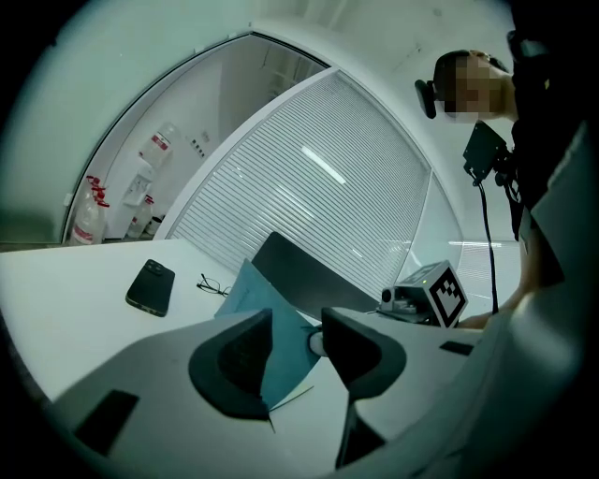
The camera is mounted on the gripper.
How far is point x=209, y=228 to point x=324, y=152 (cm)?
69.0

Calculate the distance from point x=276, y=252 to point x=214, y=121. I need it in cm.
231.2

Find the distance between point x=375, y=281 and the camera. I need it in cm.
79.4

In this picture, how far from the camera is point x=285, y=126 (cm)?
63.5

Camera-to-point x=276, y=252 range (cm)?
57.4

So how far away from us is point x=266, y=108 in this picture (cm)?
57.1

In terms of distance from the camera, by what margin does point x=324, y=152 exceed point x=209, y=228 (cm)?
14.0

